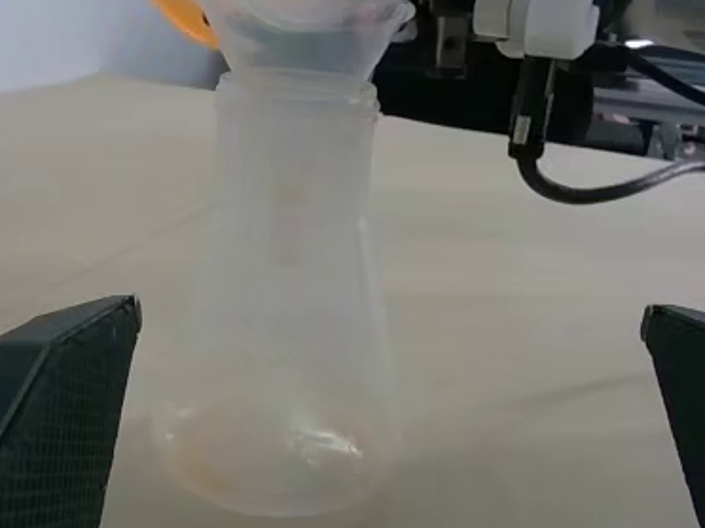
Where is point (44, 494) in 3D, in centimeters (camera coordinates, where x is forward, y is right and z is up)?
(6.9, -2.9, -2.2)

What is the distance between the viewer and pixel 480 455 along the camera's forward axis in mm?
281

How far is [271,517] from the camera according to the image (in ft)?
0.779

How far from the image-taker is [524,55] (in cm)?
21.7

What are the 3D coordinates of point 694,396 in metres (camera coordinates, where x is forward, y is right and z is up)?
(0.090, 0.041, -0.016)

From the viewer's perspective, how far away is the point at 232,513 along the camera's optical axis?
0.237 meters

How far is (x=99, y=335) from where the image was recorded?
87 mm

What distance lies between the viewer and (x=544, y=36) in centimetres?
20.7

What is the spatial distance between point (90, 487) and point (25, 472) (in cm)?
1.7

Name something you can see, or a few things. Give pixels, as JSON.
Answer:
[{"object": "clear funnel", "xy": [306, 17]}, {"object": "frosted bottle", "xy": [275, 335]}]

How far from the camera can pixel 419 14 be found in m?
0.227

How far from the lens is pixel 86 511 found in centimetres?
8.0
